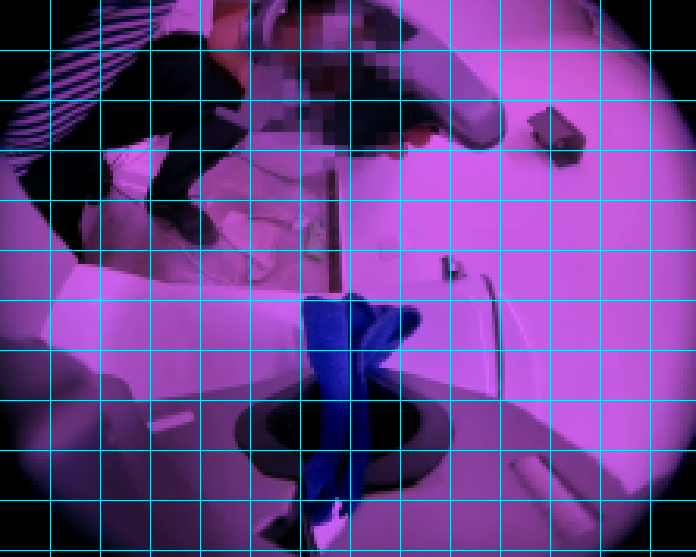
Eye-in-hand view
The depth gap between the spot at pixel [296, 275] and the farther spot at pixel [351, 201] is fourteen centimetres.
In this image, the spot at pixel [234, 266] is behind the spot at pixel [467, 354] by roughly thirty-three centimetres.
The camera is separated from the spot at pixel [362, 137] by nine centimetres.
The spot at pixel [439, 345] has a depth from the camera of seventeen centimetres.
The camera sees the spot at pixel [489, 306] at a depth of fifteen centimetres.
